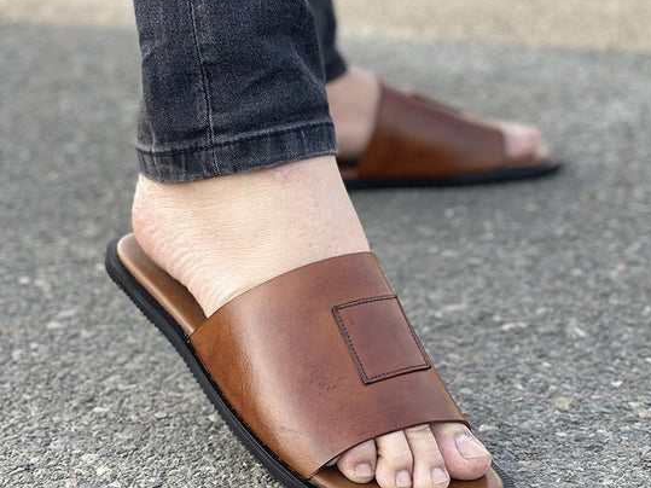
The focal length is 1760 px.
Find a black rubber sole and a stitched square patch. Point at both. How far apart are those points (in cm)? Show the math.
Black rubber sole: pixel (279, 466), depth ≈ 91.0 cm
Stitched square patch: pixel (379, 338), depth ≈ 92.7 cm
Gap across the image ≈ 8.3 cm
Depth gap = 92.7 - 91.0 = 1.7 cm
Total distance = √(gap across the image² + depth gap²) = √(8.3² + 1.7²) = 8.5 cm
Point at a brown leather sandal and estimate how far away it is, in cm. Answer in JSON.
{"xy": [317, 383], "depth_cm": 91.5}
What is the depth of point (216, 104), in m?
0.954
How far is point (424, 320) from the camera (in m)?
1.135
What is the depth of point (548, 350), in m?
1.087
